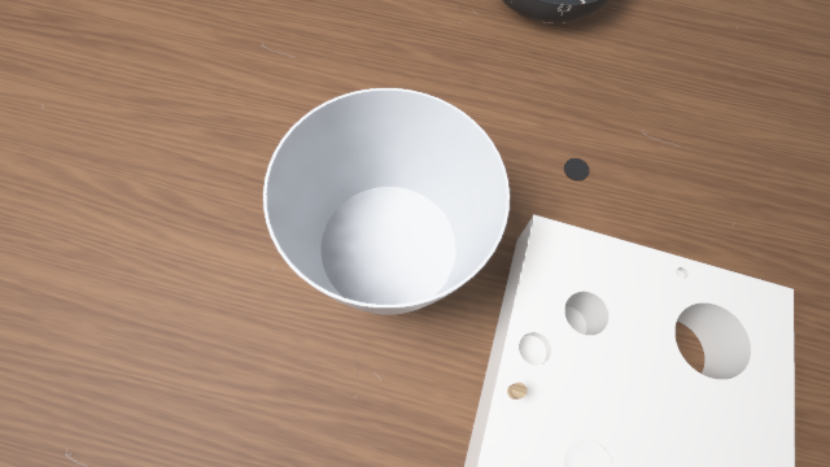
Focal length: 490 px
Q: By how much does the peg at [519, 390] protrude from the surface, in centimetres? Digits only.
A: 1.4
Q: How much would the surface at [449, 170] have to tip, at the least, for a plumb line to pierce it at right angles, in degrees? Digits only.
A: 79
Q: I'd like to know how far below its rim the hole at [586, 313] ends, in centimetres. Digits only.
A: 4.3
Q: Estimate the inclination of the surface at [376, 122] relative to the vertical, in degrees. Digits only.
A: 10
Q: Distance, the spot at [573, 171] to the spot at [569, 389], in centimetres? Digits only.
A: 20.9
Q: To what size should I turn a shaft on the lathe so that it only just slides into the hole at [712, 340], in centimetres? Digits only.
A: 5.4
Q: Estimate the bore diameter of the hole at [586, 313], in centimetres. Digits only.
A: 3.2
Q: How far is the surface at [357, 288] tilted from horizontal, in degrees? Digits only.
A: 0
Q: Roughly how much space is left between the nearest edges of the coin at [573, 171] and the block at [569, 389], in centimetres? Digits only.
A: 7.4
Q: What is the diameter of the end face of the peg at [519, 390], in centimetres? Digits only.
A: 1.0
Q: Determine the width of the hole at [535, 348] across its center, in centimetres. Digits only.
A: 2.3
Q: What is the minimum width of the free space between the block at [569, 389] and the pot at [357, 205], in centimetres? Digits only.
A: 3.6
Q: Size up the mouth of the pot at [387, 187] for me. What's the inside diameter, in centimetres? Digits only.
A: 15.3
